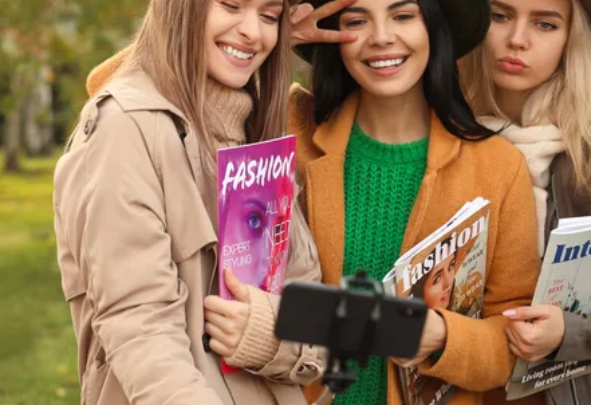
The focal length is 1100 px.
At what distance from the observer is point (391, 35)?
2702 millimetres

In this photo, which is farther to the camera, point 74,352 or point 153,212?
point 74,352

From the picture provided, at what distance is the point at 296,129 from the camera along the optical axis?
2.97 metres

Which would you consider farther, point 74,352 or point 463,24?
point 74,352

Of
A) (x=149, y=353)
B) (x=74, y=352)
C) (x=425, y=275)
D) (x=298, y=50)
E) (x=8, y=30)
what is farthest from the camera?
(x=8, y=30)

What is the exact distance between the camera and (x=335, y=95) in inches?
116

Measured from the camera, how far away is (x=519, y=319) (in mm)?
2648

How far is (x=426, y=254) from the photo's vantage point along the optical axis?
2.44 m

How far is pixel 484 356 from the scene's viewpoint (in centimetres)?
262

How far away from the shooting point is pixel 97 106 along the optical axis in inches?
87.1

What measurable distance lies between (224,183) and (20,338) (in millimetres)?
5790

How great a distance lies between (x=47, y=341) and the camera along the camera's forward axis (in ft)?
24.8

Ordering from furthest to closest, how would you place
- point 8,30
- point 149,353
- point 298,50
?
point 8,30 > point 298,50 > point 149,353

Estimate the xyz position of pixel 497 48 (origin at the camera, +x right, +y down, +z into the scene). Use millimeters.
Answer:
(544, -412, 2942)

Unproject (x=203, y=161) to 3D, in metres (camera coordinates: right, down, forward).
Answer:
(-0.19, -0.08, 2.27)

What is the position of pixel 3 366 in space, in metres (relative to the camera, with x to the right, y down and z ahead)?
(-1.85, 1.04, 6.93)

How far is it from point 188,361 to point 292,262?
19.6 inches

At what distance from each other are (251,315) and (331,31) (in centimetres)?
86

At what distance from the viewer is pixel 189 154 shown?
2235mm

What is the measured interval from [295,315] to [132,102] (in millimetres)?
792

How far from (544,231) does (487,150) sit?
0.25m

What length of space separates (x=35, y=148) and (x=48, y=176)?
4251 mm

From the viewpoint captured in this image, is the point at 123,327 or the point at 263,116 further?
the point at 263,116
